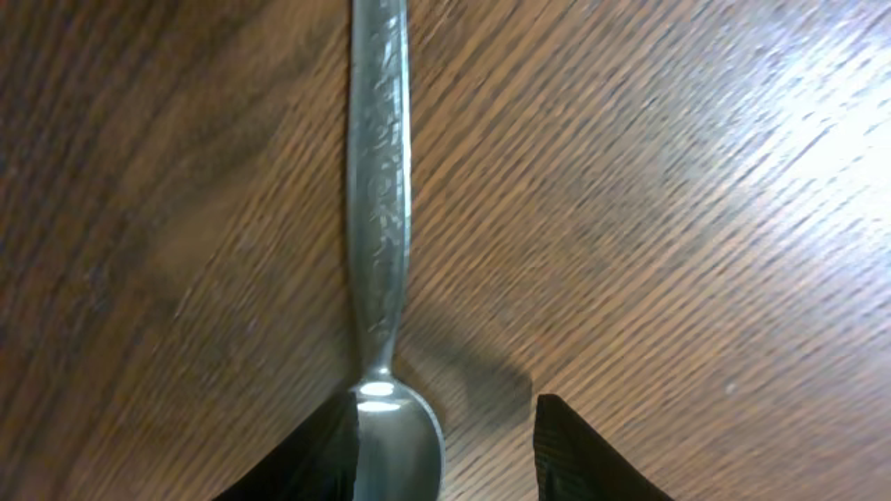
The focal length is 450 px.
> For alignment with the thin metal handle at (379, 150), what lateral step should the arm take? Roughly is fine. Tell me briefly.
Looks like 11 mm left.
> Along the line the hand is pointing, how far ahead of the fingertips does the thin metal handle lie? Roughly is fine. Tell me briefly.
8 mm in the pointing direction.
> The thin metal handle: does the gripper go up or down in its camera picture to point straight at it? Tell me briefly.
The gripper should go up.
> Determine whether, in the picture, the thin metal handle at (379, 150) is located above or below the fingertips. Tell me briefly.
The thin metal handle at (379, 150) appears above the fingertips in the picture.
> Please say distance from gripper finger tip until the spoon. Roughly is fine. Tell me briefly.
Around 14 mm to the spoon.
